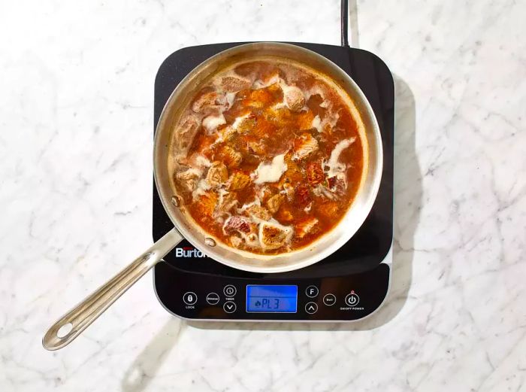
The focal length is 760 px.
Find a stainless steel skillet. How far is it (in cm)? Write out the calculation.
Location: (201, 238)
Endpoints: (45, 346), (358, 87)
Span in the image = √((358 − 45)² + (346 − 87)²) = 406 px
Physical span ≈ 51.6 cm
Distance = focal length × physical span / span in the image = 760 × 51.6 / 406 = 96.6 cm
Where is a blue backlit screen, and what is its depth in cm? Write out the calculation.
Location: (271, 299)
Endpoints: (246, 298), (297, 299)
Span in the image = √((297 − 246)² + (299 − 298)²) = 51 px
Physical span ≈ 6.8 cm
Distance = focal length × physical span / span in the image = 760 × 6.8 / 51 = 101.3 cm
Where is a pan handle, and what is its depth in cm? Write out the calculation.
Location: (107, 294)
Endpoints: (43, 347), (179, 234)
Span in the image = √((179 − 43)² + (347 − 234)²) = 177 px
Physical span ≈ 21.3 cm
Distance = focal length × physical span / span in the image = 760 × 21.3 / 177 = 91.5 cm
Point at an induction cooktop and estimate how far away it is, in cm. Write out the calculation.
Location: (301, 287)
Endpoints: (249, 320), (358, 50)
Span in the image = √((358 − 249)² + (320 − 50)²) = 291 px
Physical span ≈ 38.9 cm
Distance = focal length × physical span / span in the image = 760 × 38.9 / 291 = 101.6 cm
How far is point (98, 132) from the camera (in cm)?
104.0
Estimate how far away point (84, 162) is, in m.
1.040
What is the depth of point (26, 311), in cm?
104.1
